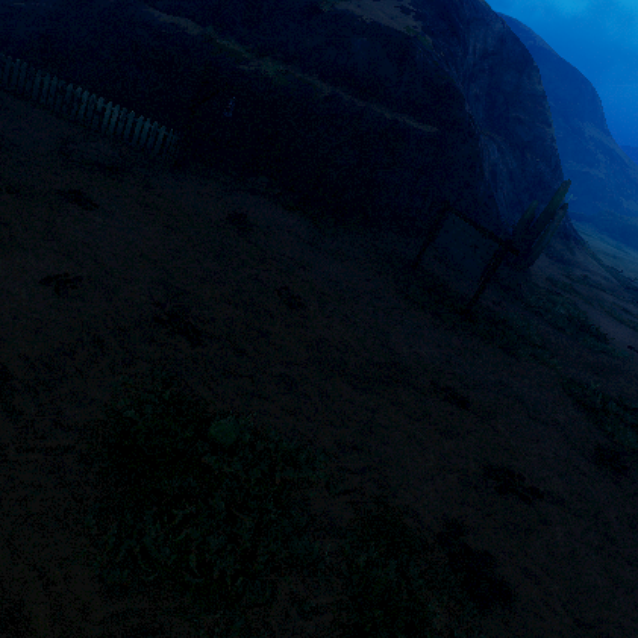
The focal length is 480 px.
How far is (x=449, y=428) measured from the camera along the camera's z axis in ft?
25.6

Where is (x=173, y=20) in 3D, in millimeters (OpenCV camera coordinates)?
(-5253, -10782, 16029)

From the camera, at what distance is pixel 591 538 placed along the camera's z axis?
693cm

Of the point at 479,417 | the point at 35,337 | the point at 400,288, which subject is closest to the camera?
the point at 35,337

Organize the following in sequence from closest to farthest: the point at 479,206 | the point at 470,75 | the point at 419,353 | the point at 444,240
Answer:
the point at 419,353 < the point at 444,240 < the point at 479,206 < the point at 470,75

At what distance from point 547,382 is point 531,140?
98.0ft

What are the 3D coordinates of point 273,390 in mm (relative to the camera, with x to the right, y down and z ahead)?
(-628, 916, 6667)

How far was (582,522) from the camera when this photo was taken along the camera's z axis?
714 centimetres

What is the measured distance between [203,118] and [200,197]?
4669 mm

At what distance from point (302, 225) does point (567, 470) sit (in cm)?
852

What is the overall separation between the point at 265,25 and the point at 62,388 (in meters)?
18.6

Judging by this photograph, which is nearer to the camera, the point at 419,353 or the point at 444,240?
the point at 419,353

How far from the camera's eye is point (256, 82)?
15.4 meters

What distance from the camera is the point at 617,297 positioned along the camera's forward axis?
2608 cm

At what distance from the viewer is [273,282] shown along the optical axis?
9586 mm

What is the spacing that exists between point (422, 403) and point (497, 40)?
33.5m

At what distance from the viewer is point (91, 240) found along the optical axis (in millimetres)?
7984

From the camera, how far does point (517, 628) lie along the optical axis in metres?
5.17

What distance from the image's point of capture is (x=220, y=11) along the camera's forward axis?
19.6m

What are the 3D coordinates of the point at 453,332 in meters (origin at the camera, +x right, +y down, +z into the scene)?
(3.09, 0.24, 11.52)

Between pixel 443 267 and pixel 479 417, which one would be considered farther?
pixel 443 267

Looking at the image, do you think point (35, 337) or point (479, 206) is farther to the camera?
point (479, 206)

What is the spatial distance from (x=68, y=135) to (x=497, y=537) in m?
13.0
